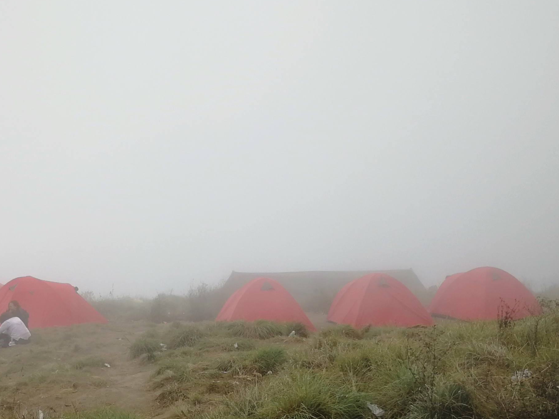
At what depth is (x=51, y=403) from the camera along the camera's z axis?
8198 millimetres

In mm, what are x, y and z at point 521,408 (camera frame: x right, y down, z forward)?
(2377, 1987, 5289)

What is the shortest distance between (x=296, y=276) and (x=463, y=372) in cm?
1676

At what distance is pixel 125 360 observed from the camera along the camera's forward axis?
1189cm

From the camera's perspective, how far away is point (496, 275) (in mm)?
16519

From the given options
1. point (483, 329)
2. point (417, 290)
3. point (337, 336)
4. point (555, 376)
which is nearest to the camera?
point (555, 376)

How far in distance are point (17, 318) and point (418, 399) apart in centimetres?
1152

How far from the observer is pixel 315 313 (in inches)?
797

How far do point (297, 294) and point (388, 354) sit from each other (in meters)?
14.4

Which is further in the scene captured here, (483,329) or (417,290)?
(417,290)

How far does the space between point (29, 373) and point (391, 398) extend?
743 cm

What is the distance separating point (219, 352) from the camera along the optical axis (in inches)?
435

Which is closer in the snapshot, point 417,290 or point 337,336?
point 337,336

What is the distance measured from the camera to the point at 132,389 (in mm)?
9163

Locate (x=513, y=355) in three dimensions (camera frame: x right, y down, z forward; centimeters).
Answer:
(333, 213, 775)

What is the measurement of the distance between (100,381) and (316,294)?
12944 mm

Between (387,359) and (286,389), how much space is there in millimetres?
2025

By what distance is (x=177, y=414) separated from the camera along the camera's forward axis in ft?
22.5

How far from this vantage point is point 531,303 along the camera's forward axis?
15833 millimetres

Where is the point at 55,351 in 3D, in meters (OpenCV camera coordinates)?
(-5.25, 3.40, 12.45)

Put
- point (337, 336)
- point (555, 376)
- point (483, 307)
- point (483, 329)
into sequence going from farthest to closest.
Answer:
point (483, 307)
point (337, 336)
point (483, 329)
point (555, 376)

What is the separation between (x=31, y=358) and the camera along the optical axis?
38.6 feet
